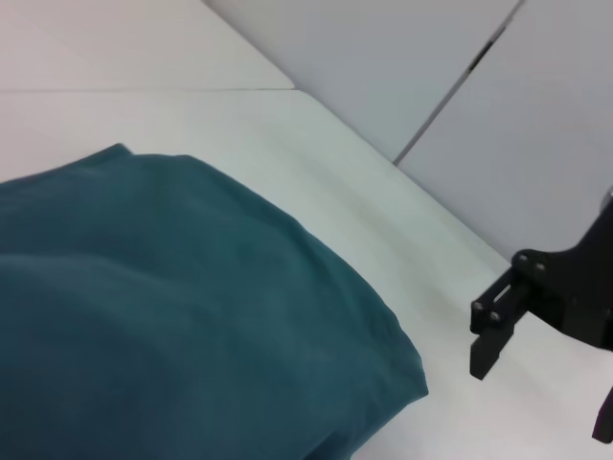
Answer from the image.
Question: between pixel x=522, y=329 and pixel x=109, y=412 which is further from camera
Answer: pixel x=522, y=329

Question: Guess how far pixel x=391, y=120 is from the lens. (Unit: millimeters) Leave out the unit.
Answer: 805

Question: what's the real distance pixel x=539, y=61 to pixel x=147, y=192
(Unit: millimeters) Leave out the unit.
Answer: 542

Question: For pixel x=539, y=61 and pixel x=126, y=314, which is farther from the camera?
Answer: pixel x=539, y=61

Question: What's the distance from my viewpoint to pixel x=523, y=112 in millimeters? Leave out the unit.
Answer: 723

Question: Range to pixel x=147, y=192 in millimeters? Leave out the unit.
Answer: 351

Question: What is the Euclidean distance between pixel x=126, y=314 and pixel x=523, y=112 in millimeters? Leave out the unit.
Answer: 622

